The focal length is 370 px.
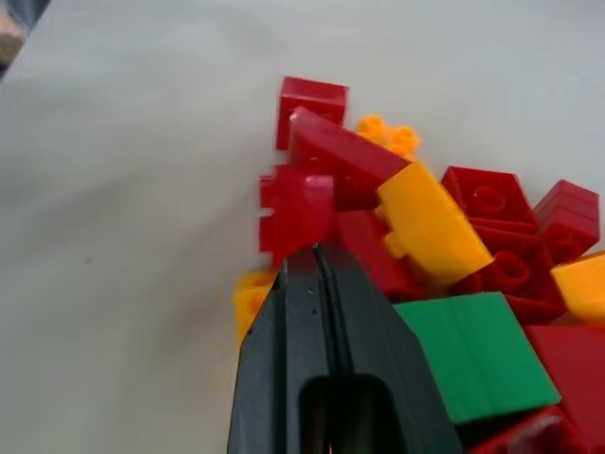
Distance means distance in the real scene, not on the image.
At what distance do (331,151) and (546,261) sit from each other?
0.086 metres

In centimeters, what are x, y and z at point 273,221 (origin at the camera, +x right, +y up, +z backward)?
(-0.8, 0.2, -12.5)

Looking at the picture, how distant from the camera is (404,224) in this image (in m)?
0.121

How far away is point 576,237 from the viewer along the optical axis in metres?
0.136

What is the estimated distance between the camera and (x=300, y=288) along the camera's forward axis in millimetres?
71

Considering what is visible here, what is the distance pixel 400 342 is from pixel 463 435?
4.9 centimetres

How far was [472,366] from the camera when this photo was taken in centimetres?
9.4

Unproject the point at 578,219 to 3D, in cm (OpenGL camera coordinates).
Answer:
(10.5, 0.2, -13.8)

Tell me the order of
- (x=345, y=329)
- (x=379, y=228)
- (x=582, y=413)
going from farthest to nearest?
(x=379, y=228) > (x=582, y=413) > (x=345, y=329)

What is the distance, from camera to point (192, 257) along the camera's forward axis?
14.3 centimetres

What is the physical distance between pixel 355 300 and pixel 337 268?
1.0 cm

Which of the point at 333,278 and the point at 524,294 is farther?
the point at 524,294

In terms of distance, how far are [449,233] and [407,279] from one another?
0.019 metres

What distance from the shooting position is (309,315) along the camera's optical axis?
6.5 cm

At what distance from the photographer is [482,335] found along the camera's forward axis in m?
0.099

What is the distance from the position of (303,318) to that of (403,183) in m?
0.078

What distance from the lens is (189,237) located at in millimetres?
149

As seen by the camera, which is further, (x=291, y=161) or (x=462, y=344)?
(x=291, y=161)

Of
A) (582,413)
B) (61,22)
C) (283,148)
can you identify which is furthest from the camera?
(61,22)

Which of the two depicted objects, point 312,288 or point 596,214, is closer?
point 312,288

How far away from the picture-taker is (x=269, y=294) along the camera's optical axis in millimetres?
77

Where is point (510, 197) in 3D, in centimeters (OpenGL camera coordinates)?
(8.8, 1.2, -15.3)

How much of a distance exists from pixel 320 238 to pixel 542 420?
0.072 meters
